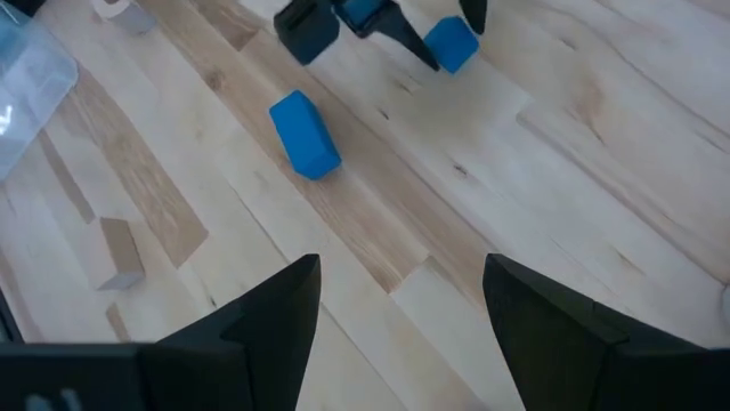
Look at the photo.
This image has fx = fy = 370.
The width across the blue block located at column 310, row 147 works out to three centimetres.
Physically, the blue block located at column 310, row 147 is about seven centimetres in length.
